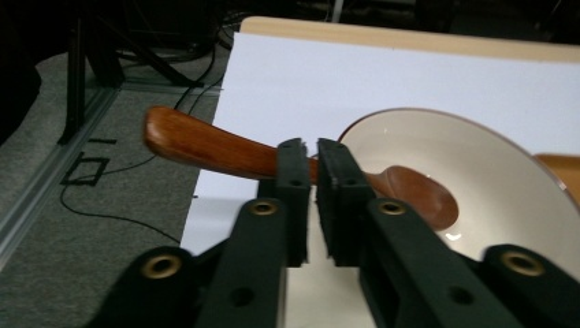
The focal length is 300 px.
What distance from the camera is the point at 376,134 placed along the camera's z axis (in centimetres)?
17.5

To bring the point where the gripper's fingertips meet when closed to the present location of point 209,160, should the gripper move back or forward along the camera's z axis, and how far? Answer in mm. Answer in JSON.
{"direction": "back", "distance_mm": 27}

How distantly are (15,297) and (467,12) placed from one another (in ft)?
5.313

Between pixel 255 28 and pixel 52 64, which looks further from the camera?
pixel 52 64

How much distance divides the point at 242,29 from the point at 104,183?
2.732ft

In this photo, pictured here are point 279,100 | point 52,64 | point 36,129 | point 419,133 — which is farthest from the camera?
point 52,64

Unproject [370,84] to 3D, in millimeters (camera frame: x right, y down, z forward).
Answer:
(83, -83, 307)

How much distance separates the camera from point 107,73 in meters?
1.259

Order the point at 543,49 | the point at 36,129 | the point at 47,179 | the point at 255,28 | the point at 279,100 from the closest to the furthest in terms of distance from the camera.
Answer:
1. the point at 279,100
2. the point at 255,28
3. the point at 543,49
4. the point at 47,179
5. the point at 36,129

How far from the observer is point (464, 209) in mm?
183

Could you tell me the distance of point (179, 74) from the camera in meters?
1.315

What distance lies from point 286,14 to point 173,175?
45.21 inches

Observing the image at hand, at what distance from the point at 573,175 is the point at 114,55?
4.901 ft

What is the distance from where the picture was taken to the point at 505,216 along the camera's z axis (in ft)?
0.541

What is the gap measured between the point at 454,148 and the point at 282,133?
127 millimetres

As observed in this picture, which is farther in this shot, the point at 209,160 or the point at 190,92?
the point at 190,92

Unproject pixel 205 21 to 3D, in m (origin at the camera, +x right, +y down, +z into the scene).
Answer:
(-0.406, -0.690, 1.423)

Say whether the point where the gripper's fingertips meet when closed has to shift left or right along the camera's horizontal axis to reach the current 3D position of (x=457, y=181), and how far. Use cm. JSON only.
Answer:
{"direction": "right", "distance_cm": 9.4}

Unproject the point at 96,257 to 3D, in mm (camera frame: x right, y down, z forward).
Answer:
(-541, 261, 823)

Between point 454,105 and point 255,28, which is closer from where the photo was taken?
point 454,105

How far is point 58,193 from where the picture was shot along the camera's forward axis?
3.078 ft

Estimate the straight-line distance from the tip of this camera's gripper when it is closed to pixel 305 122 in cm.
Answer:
15.2

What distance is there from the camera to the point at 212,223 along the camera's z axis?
193 millimetres

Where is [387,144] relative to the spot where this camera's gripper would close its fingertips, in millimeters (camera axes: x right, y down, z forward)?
(50, -14, 69)

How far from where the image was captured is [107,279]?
2.587ft

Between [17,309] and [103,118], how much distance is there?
0.707m

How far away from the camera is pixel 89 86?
4.206ft
